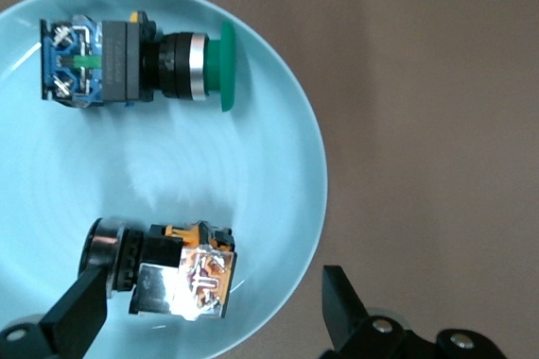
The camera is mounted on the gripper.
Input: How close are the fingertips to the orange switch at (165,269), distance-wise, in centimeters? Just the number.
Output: 2.3
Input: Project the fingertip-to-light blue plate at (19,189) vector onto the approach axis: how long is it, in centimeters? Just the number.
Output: 1.7
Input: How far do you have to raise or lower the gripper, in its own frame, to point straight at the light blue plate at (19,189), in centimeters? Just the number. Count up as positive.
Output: 3.5
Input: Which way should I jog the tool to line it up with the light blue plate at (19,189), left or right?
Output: left
